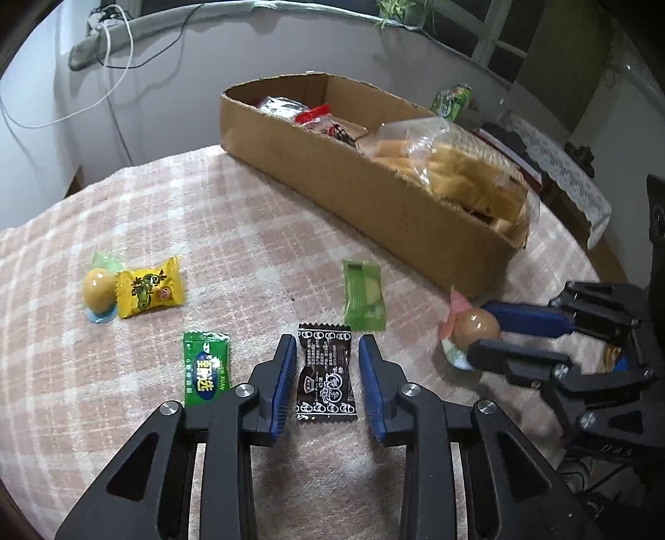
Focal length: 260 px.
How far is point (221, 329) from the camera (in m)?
0.121
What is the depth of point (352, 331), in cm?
13.4
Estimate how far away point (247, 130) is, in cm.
16.0
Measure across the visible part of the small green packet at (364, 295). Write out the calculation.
Actual size ≈ 2.2 cm
Endpoints: (345, 295), (382, 295)
Size in the image = 382 − 345 = 37 px
